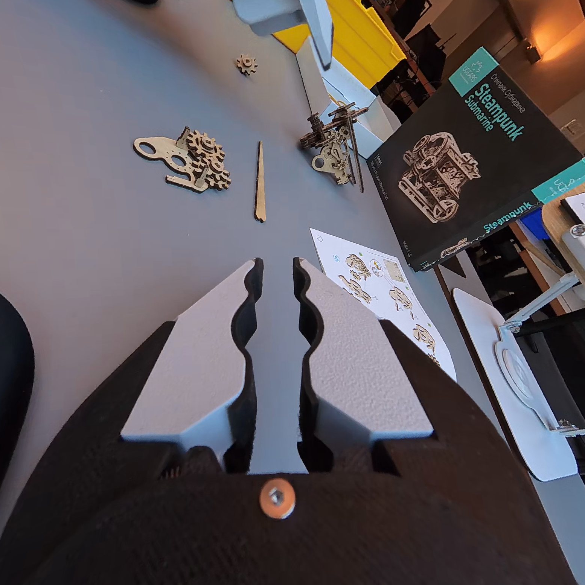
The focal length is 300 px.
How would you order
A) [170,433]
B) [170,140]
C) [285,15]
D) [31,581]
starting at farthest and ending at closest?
[285,15] → [170,140] → [170,433] → [31,581]

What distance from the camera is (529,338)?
116.3 centimetres

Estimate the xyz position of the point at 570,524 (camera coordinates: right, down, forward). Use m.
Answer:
(0.275, 0.230, 0.315)

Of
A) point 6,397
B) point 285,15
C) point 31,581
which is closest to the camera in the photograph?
point 31,581

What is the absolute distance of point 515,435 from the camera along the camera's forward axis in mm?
324

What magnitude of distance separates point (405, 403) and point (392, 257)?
0.300 metres

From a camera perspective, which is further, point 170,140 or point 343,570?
point 170,140

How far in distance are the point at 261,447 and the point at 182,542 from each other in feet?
0.359

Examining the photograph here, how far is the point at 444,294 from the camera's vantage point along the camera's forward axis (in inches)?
15.71

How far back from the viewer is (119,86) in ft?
0.660

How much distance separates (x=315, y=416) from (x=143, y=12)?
1.198 ft

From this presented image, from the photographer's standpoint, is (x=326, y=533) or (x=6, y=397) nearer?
(x=326, y=533)

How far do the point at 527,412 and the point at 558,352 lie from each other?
951 millimetres

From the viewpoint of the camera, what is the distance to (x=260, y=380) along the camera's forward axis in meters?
0.165

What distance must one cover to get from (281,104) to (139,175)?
24.6 cm

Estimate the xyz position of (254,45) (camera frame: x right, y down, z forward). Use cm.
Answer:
(-5.1, -32.5, 39.2)

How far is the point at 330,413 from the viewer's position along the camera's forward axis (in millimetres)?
69

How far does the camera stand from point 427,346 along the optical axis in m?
0.286

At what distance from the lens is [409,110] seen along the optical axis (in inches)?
102.77

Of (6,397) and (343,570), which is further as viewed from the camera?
(6,397)

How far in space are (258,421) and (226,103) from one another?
0.904ft

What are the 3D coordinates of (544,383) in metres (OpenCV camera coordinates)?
(0.878, 0.316, 1.098)

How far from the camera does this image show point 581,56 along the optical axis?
481.1 cm
